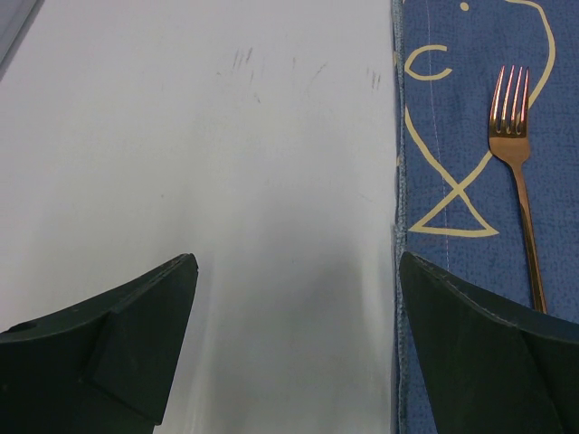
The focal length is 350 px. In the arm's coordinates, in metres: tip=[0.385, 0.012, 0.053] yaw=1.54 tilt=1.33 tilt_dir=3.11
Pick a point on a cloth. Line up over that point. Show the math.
Cloth: at (459, 219)
Where the gripper would land: (297, 284)
Offset right in the picture ≈ 0.086 m
Offset up in the picture ≈ 0.034 m
Picture right, in the arm's axes = (cos(yaw), sin(yaw)) = (cos(1.54), sin(1.54)) = (0.031, 1.000)
Picture up, in the arm's axes = (-sin(yaw), cos(yaw)) = (-1.000, 0.031)
Move = offset right × picture right + offset up × picture up = 0.086 × (0.031, 1.000) + 0.034 × (-1.000, 0.031) = (-0.031, 0.087) m
New position = tip + move = (0.385, 0.012) + (-0.031, 0.087) = (0.354, 0.099) m
Length of the move = √((-0.031)² + 0.087²) = 0.092 m
Already lined up (within 0.02 m)? 0.092 ≥ 0.02, so no
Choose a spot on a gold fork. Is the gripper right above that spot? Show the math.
Gold fork: at (507, 137)
Where the gripper would land: (297, 284)
Offset right in the picture ≈ 0.124 m
Offset up in the picture ≈ 0.086 m
Picture right, in the arm's axes = (cos(yaw), sin(yaw)) = (cos(1.54), sin(1.54)) = (0.031, 1.000)
Picture up, in the arm's axes = (-sin(yaw), cos(yaw)) = (-1.000, 0.031)
Move = offset right × picture right + offset up × picture up = 0.124 × (0.031, 1.000) + 0.086 × (-1.000, 0.031) = (-0.082, 0.127) m
New position = tip + move = (0.385, 0.012) + (-0.082, 0.127) = (0.303, 0.139) m
Length of the move = √((-0.082)² + 0.127²) = 0.151 m
Lined up (within 0.02 m)? 0.151 ≥ 0.02, so no
